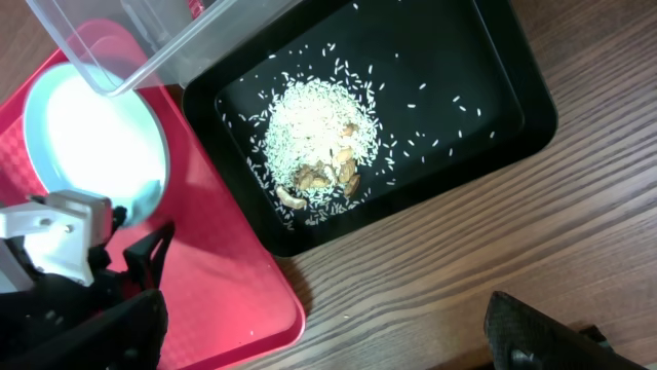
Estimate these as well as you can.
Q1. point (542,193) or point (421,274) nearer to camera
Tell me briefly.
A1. Looking at point (542,193) and point (421,274), the camera sits closer to point (542,193).

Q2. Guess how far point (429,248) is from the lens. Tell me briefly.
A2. Point (429,248) appears at a camera distance of 0.329 m.

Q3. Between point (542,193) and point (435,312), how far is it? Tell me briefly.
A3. Measured in 3D, the distance from point (435,312) to point (542,193) is 0.158 m.

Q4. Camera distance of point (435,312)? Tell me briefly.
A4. Point (435,312) lies at roughly 0.347 m from the camera.

